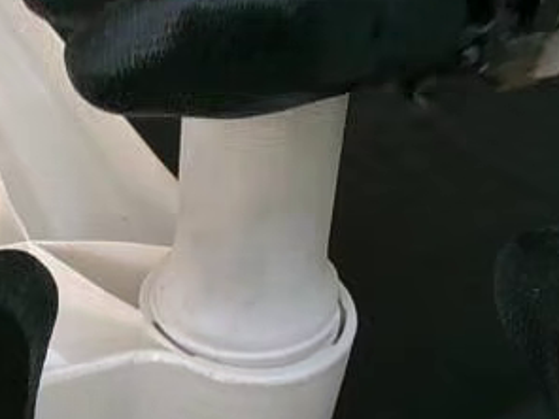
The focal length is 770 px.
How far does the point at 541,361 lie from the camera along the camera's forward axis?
3.69 inches

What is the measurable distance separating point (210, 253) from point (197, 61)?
0.092 meters

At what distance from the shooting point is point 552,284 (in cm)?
9.0

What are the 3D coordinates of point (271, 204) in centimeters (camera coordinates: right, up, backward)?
(-0.2, 0.1, -18.8)

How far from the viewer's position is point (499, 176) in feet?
1.269

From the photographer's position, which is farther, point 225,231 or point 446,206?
point 446,206

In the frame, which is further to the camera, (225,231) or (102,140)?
(102,140)

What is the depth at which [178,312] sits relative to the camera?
207 millimetres

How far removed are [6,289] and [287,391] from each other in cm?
13.2

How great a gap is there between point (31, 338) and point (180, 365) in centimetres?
11.6

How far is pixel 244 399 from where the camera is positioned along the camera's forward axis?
0.673 feet

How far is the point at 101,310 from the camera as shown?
0.212 meters

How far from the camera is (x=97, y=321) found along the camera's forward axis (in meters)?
0.209

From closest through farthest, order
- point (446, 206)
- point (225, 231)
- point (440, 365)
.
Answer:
1. point (225, 231)
2. point (440, 365)
3. point (446, 206)

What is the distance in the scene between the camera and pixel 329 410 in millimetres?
224

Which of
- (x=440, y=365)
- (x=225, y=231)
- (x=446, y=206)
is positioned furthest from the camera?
(x=446, y=206)

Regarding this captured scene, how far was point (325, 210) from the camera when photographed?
201 millimetres

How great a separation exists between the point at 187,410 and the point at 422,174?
8.16 inches

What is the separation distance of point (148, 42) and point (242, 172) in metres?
0.074

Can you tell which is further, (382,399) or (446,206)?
(446,206)

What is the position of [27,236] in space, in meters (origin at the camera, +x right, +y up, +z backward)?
(-0.081, -0.009, -0.245)

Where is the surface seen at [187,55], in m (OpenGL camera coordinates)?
(-0.013, 0.023, -0.112)
